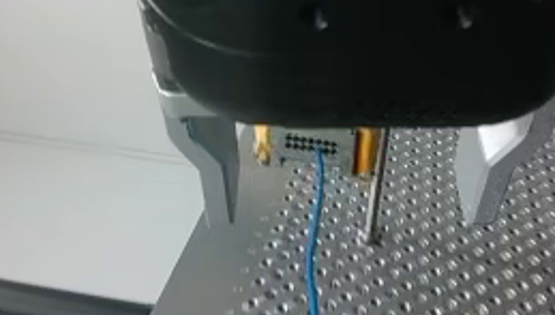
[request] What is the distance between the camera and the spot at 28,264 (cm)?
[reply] That's 143.8 centimeters.
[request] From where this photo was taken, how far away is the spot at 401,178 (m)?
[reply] Approximately 0.562 meters.
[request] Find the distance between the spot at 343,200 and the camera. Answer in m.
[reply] I'd say 0.531 meters.
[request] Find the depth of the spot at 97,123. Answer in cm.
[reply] 173.7 centimeters, roughly.
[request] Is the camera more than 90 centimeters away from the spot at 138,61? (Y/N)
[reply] Y
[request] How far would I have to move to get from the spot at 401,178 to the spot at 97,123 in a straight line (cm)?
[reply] Best guess: 131.5 centimeters.
